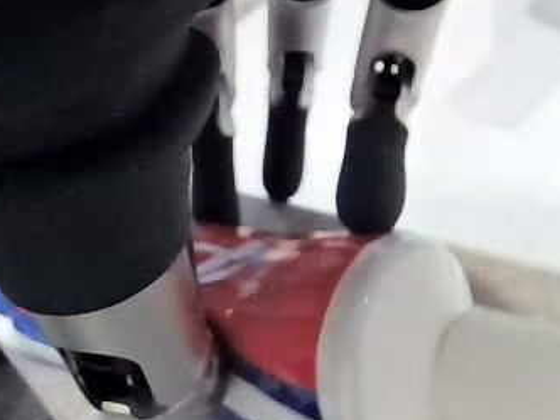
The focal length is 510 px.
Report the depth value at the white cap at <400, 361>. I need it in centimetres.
10.1 centimeters
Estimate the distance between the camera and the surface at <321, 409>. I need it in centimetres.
9.3 centimeters
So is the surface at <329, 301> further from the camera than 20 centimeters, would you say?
no
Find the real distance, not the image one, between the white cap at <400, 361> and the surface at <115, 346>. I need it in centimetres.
5.3 centimeters
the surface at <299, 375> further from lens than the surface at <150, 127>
yes
